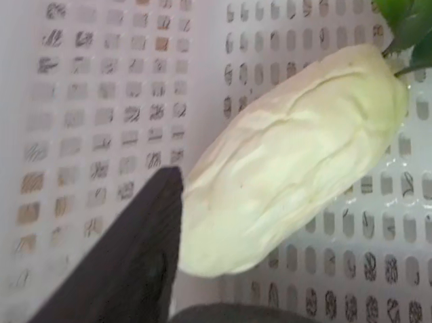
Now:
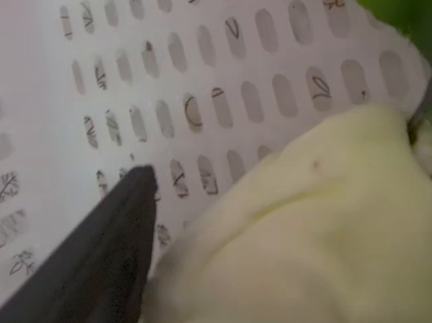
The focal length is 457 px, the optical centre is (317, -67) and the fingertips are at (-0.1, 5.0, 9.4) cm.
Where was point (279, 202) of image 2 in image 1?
[333, 77]
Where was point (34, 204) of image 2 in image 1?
[191, 104]
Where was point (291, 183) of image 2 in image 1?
[340, 70]
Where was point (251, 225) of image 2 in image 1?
[320, 85]
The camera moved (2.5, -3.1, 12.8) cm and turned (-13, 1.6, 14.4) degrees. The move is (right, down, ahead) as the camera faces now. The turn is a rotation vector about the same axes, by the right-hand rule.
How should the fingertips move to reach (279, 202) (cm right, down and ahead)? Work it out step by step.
Match in image 1: (333, 77)
Lens distortion: small
Corrected for the turn = (333, 77) rotated by (13, -1.6, -14.4) degrees = (341, -37)
Shift in y = -37 - 202 = -239 px
Pixels from centre = -37 - (-67) = 30 px
Depth = (focal length · move down - pixels from centre · move ahead) / shift = (457 · (-3.1) - 30 · 12.8) / (-239) = (-1416.7 - 384) / (-239) = -1800.7 / (-239) = 7.5 cm
Right of the camera ≈ -0.6 cm
Down from the camera ≈ 4.2 cm
Offset = (right, down, depth) - fingertips = (-0.6, 4.2, 7.5) - (-0.1, 5.0, 9.4) = (-0.5, -0.8, -1.9) cm
Between the fingers? maybe
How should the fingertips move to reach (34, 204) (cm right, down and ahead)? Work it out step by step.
Match in image 1: (191, 104)
Lens distortion: small
Corrected for the turn = (191, 104) rotated by (13, -1.6, -14.4) degrees = (217, 20)
Shift in y = 20 - 204 = -184 px
Pixels from centre = 20 - (-67) = 87 px
Depth = (focal length · move down - pixels from centre · move ahead) / shift = (457 · (-3.1) - 87 · 12.8) / (-184) = (-1416.7 - 1113.6) / (-184) = -2530.3 / (-184) = 13.8 cm
Right of the camera ≈ -8.6 cm
Down from the camera ≈ 7.7 cm
Offset = (right, down, depth) - fingertips = (-8.6, 7.7, 13.8) - (-0.1, 5.0, 9.4) = (-8.5, 2.7, 4.4) cm
Between the fingers? no
